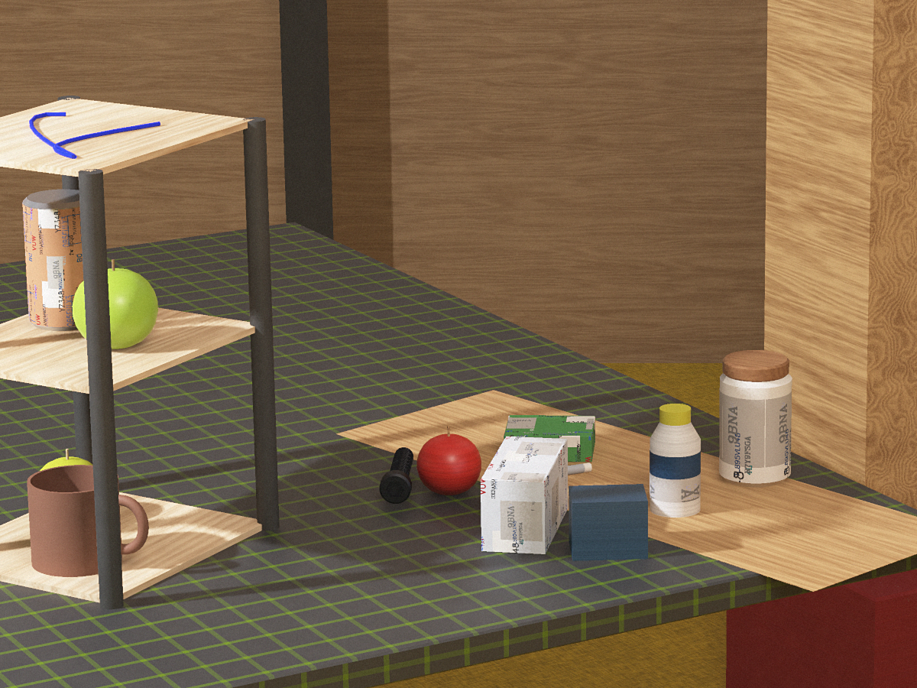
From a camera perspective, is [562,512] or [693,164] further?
[693,164]

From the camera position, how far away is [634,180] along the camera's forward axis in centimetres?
636.4

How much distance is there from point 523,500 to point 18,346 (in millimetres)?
484

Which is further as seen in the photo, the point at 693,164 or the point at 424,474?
the point at 693,164

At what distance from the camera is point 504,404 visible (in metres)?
3.449

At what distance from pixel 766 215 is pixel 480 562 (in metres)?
1.653

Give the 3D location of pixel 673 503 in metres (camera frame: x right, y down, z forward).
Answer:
(0.205, 0.152, 3.081)

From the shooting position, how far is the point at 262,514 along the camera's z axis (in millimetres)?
3065

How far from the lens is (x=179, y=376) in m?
3.573

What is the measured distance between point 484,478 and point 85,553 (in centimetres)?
37.2

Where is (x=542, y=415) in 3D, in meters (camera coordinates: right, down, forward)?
(0.086, 0.073, 3.315)

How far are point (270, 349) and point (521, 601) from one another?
1.165ft

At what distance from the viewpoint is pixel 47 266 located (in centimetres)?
299.1

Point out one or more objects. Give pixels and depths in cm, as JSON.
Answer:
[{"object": "bottle", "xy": [675, 464], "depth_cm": 307.0}, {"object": "block", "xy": [608, 522], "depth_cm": 296.4}]

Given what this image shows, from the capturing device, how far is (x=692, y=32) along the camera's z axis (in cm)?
627.7

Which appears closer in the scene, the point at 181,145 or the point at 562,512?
the point at 181,145

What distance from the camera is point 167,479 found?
322.3 cm

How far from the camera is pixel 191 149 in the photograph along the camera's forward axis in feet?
20.992
